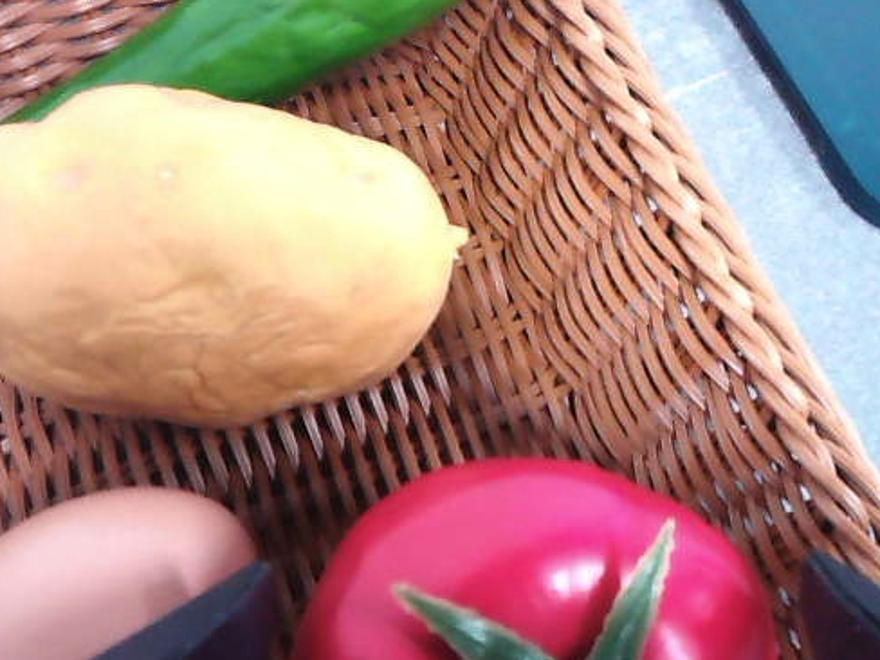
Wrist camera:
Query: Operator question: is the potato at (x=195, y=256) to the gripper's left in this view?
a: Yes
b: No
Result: a: Yes
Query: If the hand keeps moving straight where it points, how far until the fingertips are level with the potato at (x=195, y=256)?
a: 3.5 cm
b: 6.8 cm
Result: a: 3.5 cm
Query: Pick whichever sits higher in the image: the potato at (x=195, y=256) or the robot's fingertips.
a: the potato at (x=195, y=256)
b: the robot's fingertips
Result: a: the potato at (x=195, y=256)
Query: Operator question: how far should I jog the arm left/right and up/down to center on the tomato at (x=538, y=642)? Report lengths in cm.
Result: left 0.1 cm, then down 0.3 cm
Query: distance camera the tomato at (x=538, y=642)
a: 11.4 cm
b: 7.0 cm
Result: a: 11.4 cm
